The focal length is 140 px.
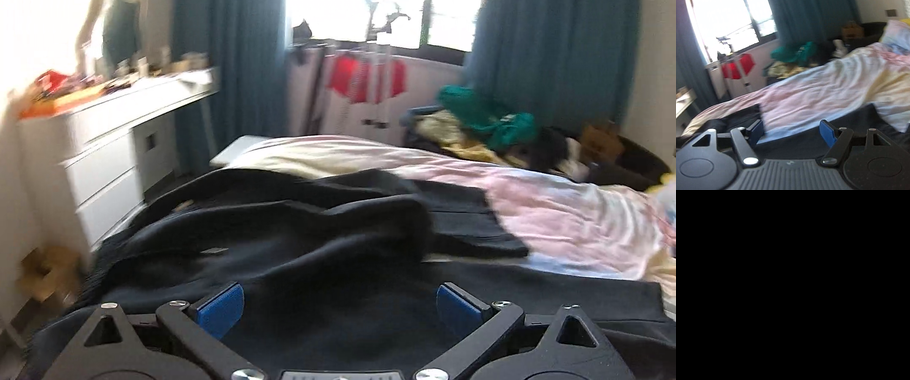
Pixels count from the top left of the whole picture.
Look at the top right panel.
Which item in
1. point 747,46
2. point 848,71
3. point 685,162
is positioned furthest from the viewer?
point 747,46

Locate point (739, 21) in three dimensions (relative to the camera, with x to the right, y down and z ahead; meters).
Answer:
(-0.792, -1.088, 1.684)

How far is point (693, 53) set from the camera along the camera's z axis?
151.6 cm

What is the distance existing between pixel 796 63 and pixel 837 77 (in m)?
0.97

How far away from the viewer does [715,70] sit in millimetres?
1161

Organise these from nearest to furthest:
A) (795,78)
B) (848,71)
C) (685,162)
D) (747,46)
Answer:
(685,162)
(848,71)
(795,78)
(747,46)

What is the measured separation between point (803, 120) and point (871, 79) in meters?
0.34

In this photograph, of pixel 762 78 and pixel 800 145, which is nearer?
pixel 800 145

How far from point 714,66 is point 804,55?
0.94m

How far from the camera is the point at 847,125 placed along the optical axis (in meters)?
0.33

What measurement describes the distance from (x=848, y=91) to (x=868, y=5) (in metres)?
1.68

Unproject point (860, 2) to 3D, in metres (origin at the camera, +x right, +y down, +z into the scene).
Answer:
(1.001, -1.344, 1.460)

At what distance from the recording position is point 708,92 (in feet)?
5.77

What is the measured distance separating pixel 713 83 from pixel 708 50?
107.9 centimetres

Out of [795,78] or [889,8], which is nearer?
[795,78]

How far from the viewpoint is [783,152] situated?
0.33m

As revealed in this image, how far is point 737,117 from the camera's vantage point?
1.929 ft

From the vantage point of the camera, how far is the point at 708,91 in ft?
5.75

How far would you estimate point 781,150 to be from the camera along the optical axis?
0.34 metres

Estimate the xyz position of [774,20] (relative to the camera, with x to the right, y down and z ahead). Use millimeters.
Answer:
(-240, -964, 1548)

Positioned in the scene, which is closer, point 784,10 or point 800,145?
point 800,145

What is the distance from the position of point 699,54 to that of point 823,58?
1.68 metres

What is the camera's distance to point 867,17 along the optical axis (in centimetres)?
150.5
